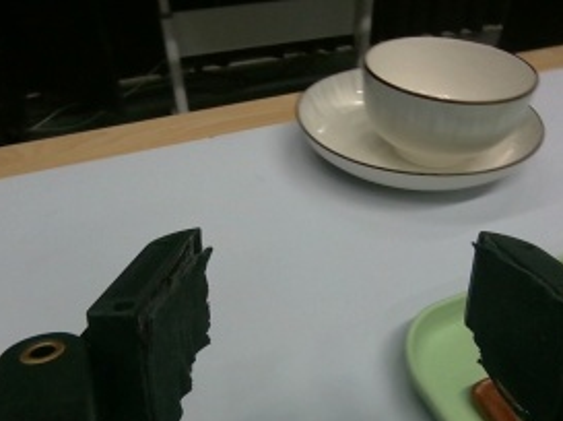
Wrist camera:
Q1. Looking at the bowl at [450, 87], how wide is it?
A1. About 9.9 centimeters.

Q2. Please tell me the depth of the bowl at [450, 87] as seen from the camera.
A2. About 33.4 centimeters.

